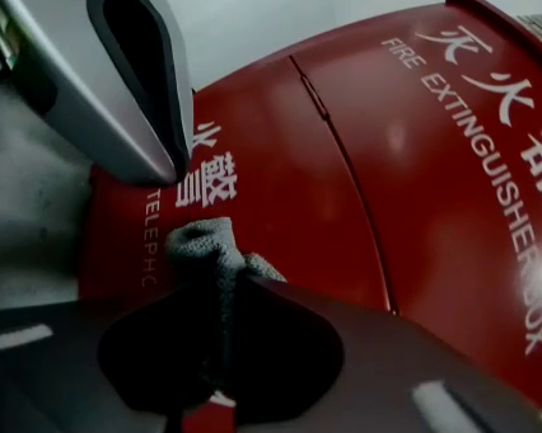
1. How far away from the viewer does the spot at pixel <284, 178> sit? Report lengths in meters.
0.121 meters
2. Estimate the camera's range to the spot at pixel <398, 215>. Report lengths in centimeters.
9.5 centimeters
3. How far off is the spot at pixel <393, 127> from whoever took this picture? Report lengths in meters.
0.103 meters
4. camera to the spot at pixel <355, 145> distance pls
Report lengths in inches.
4.3 inches
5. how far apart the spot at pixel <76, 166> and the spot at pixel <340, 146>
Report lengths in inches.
14.4 inches
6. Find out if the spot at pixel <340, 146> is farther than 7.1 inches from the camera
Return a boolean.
False
